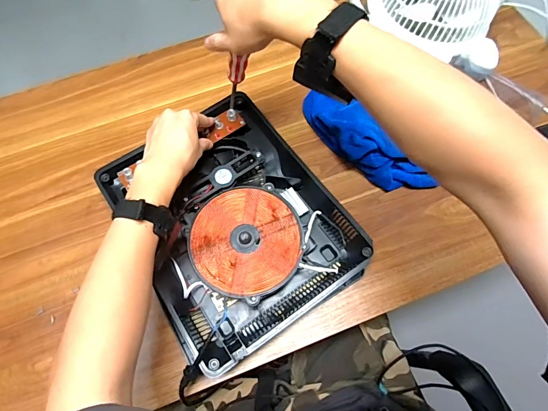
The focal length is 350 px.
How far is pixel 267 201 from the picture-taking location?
1.674 ft

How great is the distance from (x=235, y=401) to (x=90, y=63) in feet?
6.691

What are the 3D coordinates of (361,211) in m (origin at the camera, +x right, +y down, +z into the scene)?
(0.137, 0.010, 0.563)

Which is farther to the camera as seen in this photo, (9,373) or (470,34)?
(470,34)

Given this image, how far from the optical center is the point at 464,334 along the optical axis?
3.623 feet

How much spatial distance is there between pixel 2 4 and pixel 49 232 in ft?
6.316

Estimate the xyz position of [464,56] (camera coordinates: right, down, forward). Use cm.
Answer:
(34.3, -26.9, 65.7)

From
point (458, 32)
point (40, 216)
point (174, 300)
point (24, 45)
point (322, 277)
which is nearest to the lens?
point (174, 300)

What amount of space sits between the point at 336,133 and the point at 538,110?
1.234ft

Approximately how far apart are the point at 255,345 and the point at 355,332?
11.90 inches

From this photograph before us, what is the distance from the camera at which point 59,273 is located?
520 millimetres

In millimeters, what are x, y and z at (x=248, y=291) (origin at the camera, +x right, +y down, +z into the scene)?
(-33, 113, 463)

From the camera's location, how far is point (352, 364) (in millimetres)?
640

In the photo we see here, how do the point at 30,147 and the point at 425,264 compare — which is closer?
the point at 425,264

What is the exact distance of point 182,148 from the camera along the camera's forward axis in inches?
17.37

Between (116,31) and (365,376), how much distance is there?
2.187 m

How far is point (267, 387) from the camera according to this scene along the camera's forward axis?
666mm

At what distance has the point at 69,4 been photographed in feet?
6.165

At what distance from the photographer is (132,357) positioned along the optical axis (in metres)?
0.320

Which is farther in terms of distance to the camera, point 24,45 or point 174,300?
point 24,45

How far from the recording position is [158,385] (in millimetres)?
465

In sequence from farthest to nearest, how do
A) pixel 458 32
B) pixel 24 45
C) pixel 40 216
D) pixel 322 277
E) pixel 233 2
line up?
pixel 24 45 → pixel 458 32 → pixel 40 216 → pixel 322 277 → pixel 233 2

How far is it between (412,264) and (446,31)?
0.407 m
